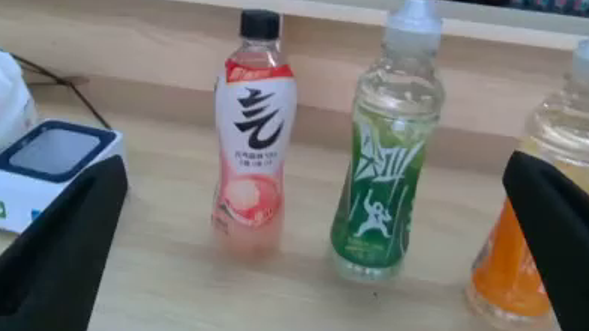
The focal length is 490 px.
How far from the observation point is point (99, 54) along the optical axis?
0.81 metres

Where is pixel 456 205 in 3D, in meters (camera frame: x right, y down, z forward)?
(0.178, 0.046, 0.550)

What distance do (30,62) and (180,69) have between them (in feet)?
0.85

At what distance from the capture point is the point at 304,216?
511mm

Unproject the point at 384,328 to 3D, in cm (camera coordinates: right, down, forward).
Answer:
(7.1, 13.1, 38.9)

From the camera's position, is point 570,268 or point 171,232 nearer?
point 570,268

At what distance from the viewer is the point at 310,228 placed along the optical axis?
49.7cm

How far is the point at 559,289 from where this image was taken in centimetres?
10.0

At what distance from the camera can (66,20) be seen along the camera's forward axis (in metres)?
0.80

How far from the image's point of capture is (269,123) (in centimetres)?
36.4

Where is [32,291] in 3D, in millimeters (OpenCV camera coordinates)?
(-43, 20, 78)

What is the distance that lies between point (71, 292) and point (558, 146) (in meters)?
0.33

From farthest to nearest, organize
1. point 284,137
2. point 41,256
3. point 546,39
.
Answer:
point 546,39
point 284,137
point 41,256

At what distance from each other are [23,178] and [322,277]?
10.77 inches

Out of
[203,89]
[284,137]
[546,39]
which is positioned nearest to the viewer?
[284,137]

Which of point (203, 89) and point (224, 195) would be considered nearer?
point (224, 195)

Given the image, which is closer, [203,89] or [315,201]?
[315,201]

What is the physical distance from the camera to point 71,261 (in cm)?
8.6

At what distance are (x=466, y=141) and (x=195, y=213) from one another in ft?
1.30

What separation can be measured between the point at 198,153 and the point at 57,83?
0.32 meters

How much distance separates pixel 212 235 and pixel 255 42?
0.660ft

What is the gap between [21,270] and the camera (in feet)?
0.27

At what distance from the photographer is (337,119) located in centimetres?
71.4
